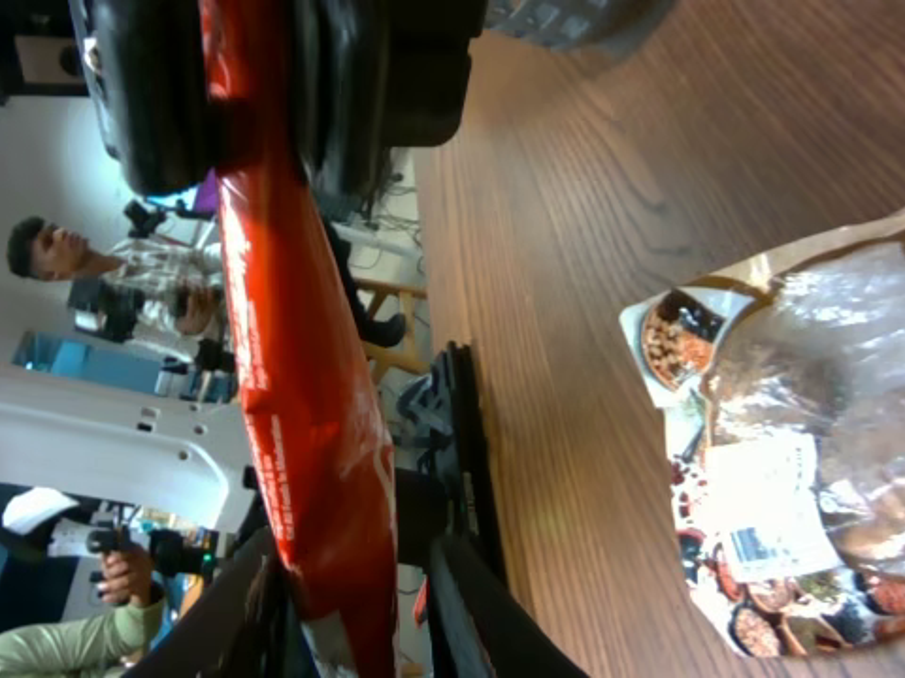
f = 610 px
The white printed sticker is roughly 4 centimetres across.
